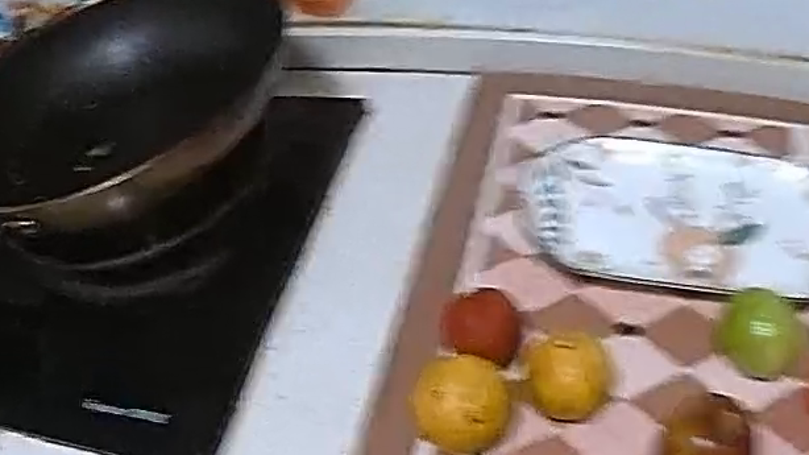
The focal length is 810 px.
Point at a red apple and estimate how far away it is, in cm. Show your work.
Location: (480, 322)
Opposite edges: (444, 311), (520, 335)
Apparent size = sqrt((520 - 444)^2 + (335 - 311)^2) = 80 px
Real size ≈ 5.3 cm
Depth = focal length * real size / apparent size = 810 * 5.3 / 80 = 53.7 cm
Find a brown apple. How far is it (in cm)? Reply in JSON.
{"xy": [706, 443], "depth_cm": 45.4}
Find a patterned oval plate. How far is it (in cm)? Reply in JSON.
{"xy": [697, 215], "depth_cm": 63.2}
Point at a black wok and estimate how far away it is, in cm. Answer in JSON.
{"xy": [117, 111], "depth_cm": 68.1}
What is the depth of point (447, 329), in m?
0.543
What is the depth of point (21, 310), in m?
0.622
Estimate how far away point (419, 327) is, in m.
0.587
